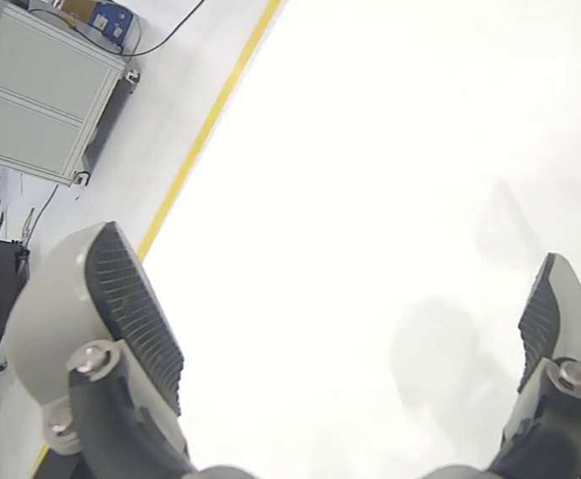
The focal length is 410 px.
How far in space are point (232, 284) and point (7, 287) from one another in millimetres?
3806

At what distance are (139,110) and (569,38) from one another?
9.183ft

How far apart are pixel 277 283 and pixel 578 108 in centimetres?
20.6

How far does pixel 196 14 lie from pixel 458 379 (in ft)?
8.720

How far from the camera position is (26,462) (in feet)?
8.834

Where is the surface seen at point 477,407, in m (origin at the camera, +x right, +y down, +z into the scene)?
(0.084, 0.077, 0.173)

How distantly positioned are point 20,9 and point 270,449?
9.836 ft

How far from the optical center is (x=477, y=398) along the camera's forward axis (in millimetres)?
173

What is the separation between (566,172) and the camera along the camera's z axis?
0.164 metres

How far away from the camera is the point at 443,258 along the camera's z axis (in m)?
0.200

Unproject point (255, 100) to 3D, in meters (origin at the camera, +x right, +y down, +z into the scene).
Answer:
(-0.030, -0.121, 0.360)

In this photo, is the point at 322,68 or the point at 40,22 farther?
the point at 40,22

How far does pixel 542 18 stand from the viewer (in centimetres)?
18.6

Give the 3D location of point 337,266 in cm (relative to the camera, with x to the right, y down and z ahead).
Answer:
(2.9, 1.7, 25.2)

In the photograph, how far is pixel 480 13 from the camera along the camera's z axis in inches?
8.42

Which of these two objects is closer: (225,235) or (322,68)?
(322,68)

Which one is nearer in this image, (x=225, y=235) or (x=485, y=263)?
(x=485, y=263)

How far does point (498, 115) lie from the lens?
0.635 feet

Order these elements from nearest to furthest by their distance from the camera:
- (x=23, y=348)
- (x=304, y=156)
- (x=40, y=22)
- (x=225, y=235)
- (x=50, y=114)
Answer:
(x=23, y=348) < (x=304, y=156) < (x=225, y=235) < (x=40, y=22) < (x=50, y=114)

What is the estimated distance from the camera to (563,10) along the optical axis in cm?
17.9

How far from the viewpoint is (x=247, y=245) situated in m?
0.324

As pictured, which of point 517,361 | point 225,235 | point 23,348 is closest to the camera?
point 23,348

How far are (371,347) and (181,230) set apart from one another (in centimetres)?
24.6
